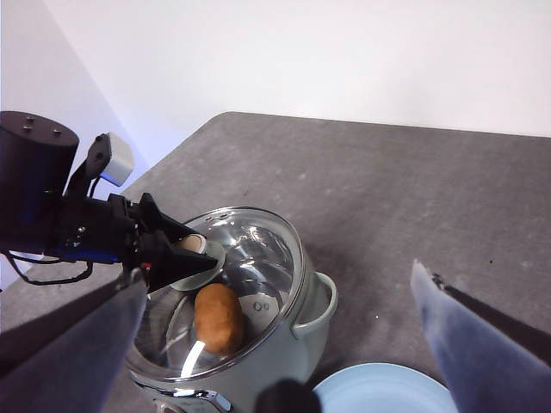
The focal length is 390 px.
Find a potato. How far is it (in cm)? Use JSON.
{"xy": [219, 316], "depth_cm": 45.0}
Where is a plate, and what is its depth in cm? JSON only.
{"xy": [372, 387], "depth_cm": 43.4}
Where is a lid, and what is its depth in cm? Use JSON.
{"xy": [263, 270], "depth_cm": 54.0}
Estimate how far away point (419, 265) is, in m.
0.547
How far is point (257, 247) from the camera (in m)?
0.523
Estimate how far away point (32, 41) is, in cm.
113.2
